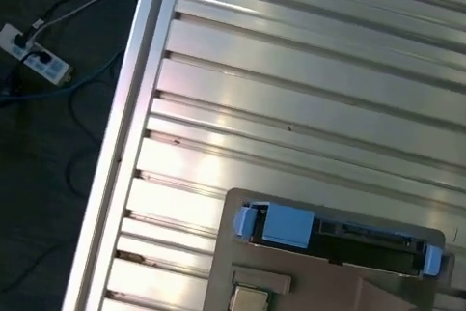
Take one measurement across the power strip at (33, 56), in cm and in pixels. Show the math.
Actual size ~ 7.4 cm
Edges: (27, 66), (40, 46)
Size in pixels = sqrt((40 - 27)**2 + (66 - 46)**2) = 24 px
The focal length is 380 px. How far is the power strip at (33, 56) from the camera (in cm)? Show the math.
Depth = focal length * actual size / size in pixels = 380 * 7.4 / 24 = 117.2 cm
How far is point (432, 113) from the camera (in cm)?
37.8
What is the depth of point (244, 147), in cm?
37.4
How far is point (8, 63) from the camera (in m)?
1.18
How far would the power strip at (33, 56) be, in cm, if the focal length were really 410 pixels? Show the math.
Depth = focal length * actual size / size in pixels = 410 * 7.4 / 24 = 126.4 cm
